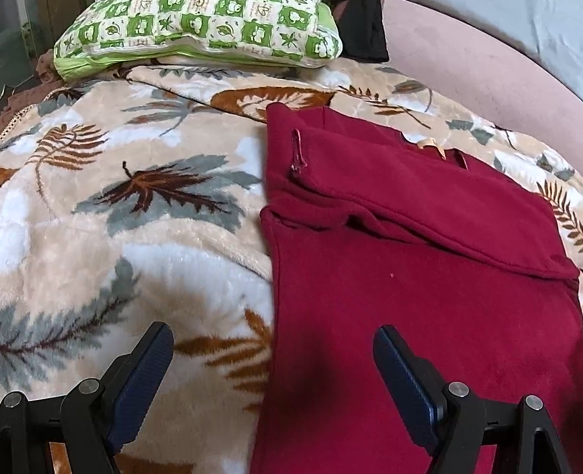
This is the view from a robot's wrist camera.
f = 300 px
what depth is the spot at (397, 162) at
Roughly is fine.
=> 28cm
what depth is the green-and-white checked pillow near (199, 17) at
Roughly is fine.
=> 34cm
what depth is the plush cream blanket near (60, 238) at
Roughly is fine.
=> 19cm
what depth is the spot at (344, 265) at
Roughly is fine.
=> 21cm
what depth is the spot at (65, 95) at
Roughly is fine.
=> 36cm
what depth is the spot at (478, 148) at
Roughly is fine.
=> 37cm
